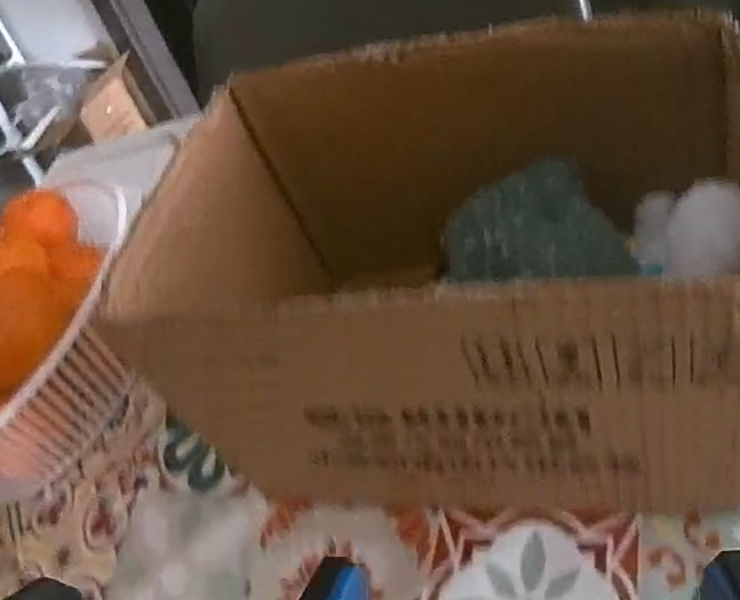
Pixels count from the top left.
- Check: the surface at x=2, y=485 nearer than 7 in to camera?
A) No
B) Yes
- A)
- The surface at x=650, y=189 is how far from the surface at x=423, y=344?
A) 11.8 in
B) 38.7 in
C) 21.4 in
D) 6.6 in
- D)
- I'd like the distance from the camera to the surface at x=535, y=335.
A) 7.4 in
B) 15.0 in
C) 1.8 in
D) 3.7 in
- A)
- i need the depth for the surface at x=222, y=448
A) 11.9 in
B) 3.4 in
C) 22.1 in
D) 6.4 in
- A)
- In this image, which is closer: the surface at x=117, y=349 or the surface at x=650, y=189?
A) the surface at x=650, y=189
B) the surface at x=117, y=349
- B)
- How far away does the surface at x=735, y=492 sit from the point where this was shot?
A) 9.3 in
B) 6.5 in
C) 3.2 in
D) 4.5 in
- A)
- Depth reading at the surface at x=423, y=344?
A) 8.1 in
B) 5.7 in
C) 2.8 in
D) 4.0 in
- A)
